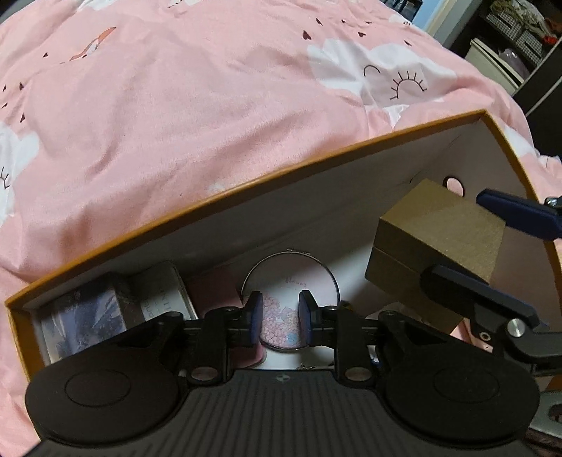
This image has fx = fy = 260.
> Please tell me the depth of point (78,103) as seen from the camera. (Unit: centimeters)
16.4 centimeters
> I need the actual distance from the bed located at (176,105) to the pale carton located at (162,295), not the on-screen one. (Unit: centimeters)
14.0 centimeters
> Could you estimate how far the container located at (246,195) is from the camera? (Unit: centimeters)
9.5 centimeters
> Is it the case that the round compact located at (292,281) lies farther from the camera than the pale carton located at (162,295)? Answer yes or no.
yes
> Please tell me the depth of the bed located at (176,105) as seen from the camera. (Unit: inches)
6.8 inches
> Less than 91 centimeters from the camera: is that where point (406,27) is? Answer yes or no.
yes
